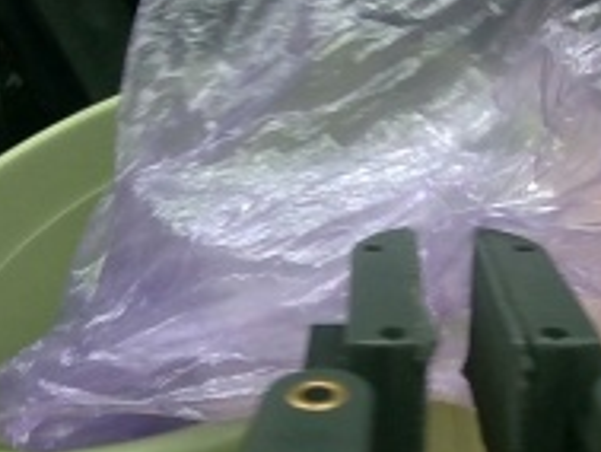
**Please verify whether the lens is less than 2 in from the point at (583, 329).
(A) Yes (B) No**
(B)

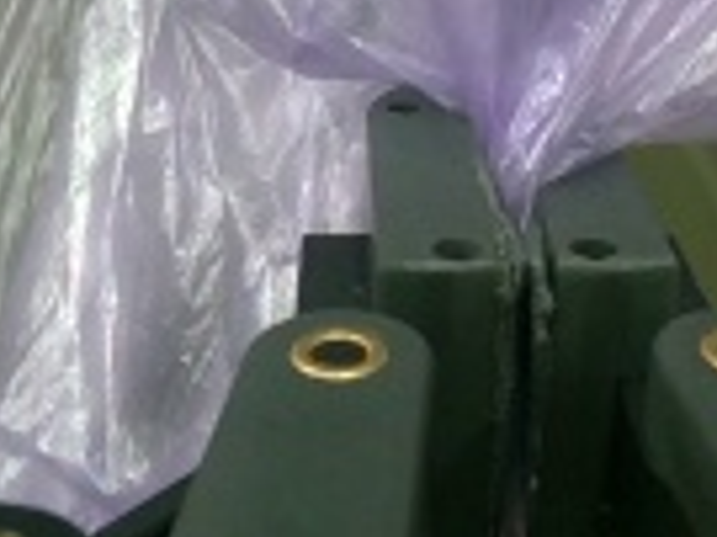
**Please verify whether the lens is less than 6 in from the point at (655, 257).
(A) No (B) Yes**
(B)

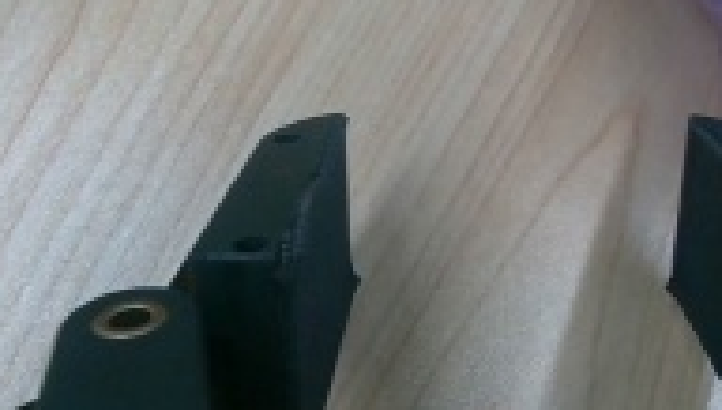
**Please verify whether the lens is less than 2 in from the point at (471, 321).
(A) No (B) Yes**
(A)

